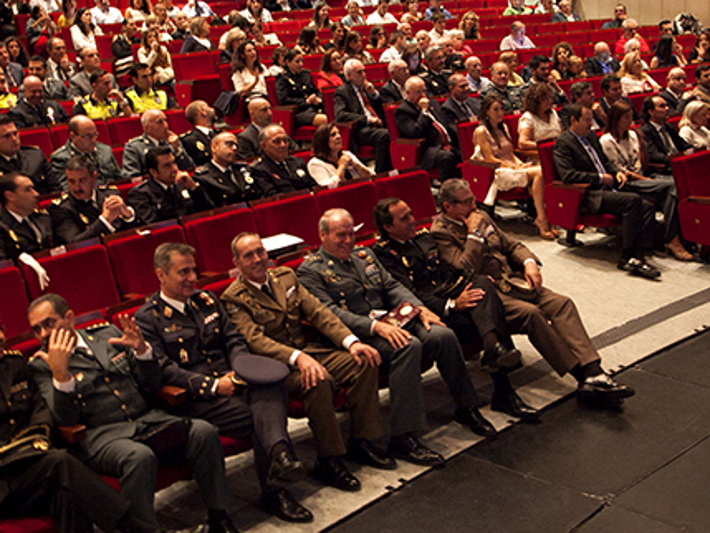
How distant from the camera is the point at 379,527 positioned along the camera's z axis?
3.07 metres

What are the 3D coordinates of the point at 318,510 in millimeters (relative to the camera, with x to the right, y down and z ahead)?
(-124, 826, 3178)

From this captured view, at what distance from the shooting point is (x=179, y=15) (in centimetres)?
943

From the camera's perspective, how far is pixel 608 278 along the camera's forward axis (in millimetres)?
5406

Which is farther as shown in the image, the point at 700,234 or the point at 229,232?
the point at 700,234

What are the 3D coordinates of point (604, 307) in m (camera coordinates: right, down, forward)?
(1.34, 0.22, 4.98)

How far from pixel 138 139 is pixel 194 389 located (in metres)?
2.53

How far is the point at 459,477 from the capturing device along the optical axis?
11.0ft

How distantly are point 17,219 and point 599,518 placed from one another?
271cm

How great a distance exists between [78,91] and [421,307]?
448cm

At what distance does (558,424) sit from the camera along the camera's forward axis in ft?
12.3

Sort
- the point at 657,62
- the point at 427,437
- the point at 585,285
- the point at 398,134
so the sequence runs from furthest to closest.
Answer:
the point at 657,62 > the point at 398,134 > the point at 585,285 > the point at 427,437

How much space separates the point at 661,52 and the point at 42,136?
20.6ft

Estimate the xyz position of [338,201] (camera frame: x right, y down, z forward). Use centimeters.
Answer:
(-9, -34, 473)

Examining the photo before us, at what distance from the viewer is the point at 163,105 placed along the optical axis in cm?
706

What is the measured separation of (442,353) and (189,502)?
1.09m

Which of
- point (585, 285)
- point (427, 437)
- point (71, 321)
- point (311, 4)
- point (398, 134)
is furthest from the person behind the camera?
point (311, 4)

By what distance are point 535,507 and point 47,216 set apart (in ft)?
8.15

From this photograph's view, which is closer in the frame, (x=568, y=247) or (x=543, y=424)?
(x=543, y=424)

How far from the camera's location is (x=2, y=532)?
262 centimetres

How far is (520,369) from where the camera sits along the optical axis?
4.28 m

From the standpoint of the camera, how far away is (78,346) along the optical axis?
3.01m

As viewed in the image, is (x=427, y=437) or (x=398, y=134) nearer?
(x=427, y=437)
